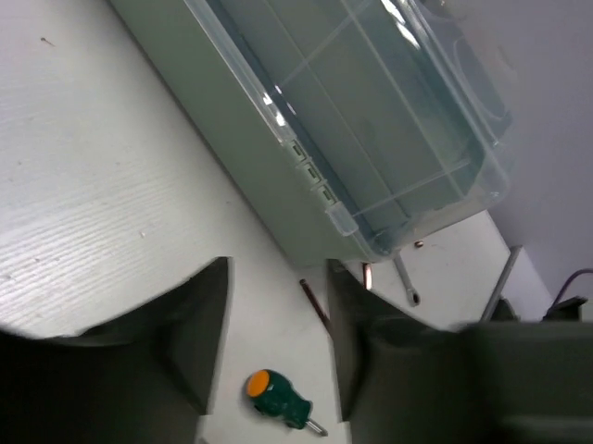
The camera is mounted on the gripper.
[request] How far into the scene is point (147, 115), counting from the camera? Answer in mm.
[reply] Around 325 millimetres.
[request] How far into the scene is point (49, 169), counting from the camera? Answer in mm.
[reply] Around 264 millimetres.
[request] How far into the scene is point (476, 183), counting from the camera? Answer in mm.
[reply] Around 227 millimetres.
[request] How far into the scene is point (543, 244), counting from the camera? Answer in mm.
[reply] Around 730 millimetres.
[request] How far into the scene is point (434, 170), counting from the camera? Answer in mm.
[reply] Around 233 millimetres.
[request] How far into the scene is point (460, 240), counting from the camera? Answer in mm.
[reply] Around 611 millimetres.
